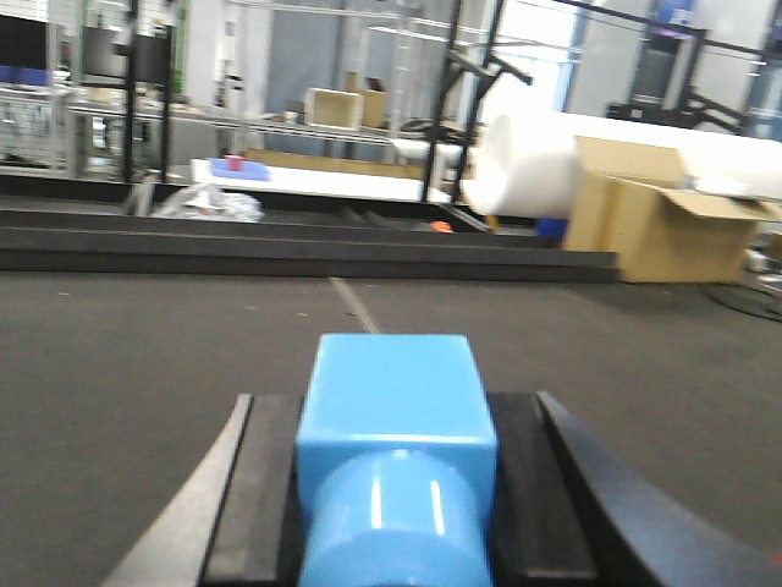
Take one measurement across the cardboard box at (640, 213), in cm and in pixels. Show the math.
Real span ≈ 46.6 cm
Endpoints: (576, 205), (755, 228)
Span in the image = √((755 - 576)² + (228 - 205)²) = 180 px
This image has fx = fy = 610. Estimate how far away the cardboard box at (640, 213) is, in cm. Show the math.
Depth = focal length · real span / span in the image = 610 · 46.6 / 180 = 157.9 cm
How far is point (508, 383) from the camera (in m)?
0.92
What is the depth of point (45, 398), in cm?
72.3
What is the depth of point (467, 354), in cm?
11.3
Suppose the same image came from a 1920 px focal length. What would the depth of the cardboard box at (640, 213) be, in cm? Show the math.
Depth = focal length · real span / span in the image = 1920 · 46.6 / 180 = 497.1 cm
